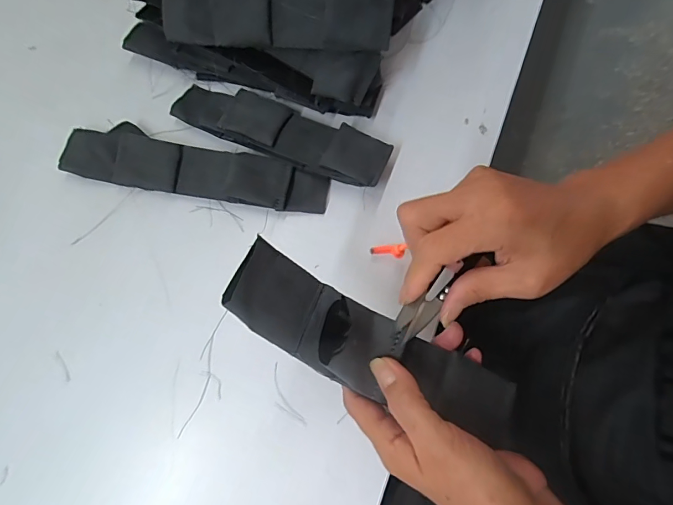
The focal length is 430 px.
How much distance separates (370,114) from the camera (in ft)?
1.28

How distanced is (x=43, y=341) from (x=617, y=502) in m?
0.44

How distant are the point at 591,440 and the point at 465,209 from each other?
20.1 cm

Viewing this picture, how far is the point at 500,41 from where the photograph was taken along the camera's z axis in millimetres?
429

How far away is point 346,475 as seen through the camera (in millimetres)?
324

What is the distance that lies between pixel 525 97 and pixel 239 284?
4.148ft

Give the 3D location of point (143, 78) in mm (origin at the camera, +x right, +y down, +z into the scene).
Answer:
(-187, -168, 413)

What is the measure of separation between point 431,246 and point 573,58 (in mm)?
1351

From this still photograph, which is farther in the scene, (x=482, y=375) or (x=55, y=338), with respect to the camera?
(x=55, y=338)

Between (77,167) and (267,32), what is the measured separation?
0.20 m

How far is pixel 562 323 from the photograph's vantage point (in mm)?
337

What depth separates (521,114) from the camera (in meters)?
1.22

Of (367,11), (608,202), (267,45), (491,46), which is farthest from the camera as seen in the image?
(491,46)

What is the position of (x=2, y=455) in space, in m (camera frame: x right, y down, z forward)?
(-0.251, 0.153, 0.320)

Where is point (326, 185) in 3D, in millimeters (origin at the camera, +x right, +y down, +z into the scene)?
(-9, -59, 377)

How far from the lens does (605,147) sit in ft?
4.00

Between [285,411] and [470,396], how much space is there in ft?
0.49

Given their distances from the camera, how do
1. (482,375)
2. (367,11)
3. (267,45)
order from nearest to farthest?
(482,375) → (367,11) → (267,45)

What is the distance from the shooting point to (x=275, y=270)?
23.0 cm

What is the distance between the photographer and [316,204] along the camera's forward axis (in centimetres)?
37.4

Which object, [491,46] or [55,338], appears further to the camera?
[491,46]

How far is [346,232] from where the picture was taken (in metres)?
0.37

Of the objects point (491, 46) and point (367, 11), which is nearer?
point (367, 11)
